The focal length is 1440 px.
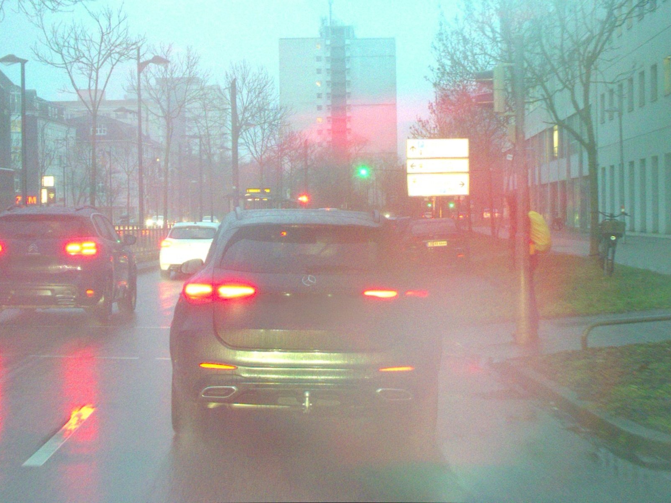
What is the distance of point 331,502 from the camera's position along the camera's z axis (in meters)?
8.87

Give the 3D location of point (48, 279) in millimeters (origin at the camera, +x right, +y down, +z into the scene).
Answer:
(-3822, 373, 19098)

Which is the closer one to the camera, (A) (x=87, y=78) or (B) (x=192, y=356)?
(B) (x=192, y=356)

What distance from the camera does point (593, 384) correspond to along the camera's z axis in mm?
12348

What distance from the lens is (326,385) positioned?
8.94 metres

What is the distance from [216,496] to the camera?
8.80 meters

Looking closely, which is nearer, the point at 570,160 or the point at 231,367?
the point at 231,367

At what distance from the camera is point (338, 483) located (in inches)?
350

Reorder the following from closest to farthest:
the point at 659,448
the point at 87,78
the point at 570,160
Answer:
the point at 659,448 < the point at 87,78 < the point at 570,160

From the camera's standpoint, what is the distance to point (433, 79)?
63.5 meters

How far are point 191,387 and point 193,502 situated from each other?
702 mm

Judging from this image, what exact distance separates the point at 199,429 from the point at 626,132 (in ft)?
183

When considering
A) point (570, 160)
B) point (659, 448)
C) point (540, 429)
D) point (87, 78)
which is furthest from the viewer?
point (570, 160)

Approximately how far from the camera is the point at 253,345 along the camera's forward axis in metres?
8.96

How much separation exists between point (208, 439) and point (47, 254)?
1060 centimetres

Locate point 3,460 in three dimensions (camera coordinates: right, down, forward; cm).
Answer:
(-212, 133, 915)

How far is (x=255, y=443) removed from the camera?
29.2 ft

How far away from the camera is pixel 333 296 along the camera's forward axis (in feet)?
29.6

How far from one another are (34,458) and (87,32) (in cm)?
3221

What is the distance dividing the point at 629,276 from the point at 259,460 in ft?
59.3

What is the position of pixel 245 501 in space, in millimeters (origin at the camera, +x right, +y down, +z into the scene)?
(-552, 1519, 8802)

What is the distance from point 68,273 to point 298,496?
1105cm
